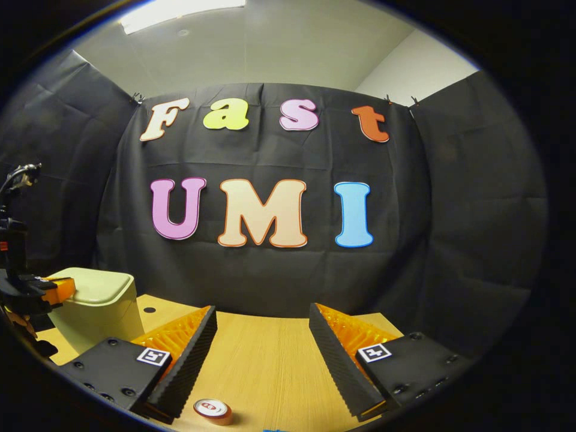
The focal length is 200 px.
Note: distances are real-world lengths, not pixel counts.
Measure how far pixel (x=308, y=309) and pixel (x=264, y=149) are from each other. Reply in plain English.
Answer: From pixel (x=308, y=309) to pixel (x=264, y=149) it is 77.9 cm.
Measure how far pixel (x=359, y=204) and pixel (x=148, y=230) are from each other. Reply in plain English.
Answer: From pixel (x=359, y=204) to pixel (x=148, y=230) it is 91.6 cm.
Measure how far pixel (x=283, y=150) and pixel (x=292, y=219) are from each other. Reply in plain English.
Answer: From pixel (x=283, y=150) to pixel (x=292, y=219) it is 33.9 cm.
